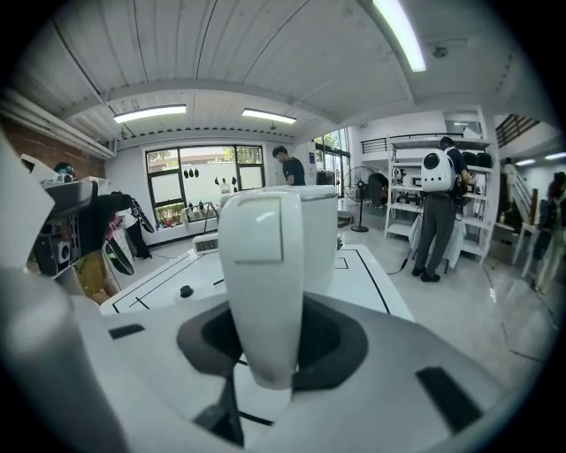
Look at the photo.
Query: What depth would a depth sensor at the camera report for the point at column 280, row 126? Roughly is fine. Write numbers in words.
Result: three hundred thirty-six centimetres
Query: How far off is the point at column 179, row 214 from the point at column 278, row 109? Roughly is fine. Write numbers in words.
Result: three hundred eighty-two centimetres
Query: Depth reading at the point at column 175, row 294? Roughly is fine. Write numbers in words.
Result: thirty centimetres
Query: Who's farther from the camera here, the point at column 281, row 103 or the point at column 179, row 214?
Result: the point at column 179, row 214
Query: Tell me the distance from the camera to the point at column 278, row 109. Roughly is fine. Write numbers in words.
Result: two hundred forty-six centimetres
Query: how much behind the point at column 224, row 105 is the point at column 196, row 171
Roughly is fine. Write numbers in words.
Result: one hundred thirty-three centimetres
